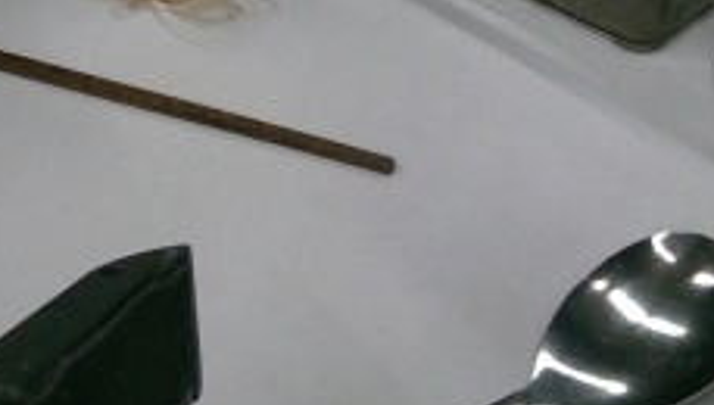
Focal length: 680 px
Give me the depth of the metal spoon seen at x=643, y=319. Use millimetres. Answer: About 135 millimetres.
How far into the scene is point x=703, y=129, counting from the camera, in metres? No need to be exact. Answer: About 0.19 metres.
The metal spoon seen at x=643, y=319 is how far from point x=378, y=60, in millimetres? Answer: About 135 millimetres.
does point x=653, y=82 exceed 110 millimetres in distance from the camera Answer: Yes.
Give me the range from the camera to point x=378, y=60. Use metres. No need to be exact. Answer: About 0.24 metres.
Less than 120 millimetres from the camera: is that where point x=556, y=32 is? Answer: No.
